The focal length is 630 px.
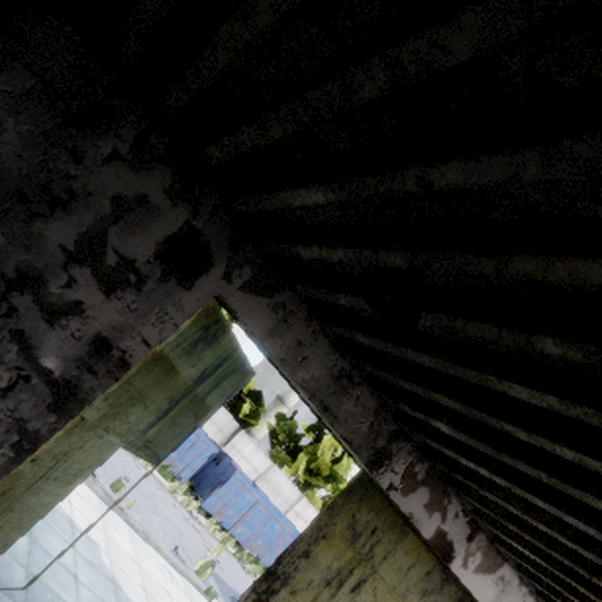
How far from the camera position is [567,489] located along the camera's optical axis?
434 cm

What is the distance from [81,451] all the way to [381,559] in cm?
364

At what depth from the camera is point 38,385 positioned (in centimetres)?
570

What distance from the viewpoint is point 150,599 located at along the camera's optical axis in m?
12.6

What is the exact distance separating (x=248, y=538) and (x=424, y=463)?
76.1 feet

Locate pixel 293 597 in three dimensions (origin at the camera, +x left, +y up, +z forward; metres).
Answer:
(0.07, -3.28, 7.15)

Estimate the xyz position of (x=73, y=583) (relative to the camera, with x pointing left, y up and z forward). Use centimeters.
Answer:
(343, -428, 1000)

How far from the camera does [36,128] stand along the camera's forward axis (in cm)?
547

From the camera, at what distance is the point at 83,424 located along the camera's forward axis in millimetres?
6394

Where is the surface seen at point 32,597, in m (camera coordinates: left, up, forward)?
(3.44, -3.80, 8.51)

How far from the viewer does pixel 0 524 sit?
657cm

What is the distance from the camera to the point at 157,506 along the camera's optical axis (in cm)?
2052

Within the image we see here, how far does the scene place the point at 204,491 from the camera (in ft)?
92.6

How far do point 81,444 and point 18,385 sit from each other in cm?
125

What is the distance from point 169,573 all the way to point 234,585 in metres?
6.60

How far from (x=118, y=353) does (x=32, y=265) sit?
108cm

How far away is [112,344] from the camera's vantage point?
19.3 feet
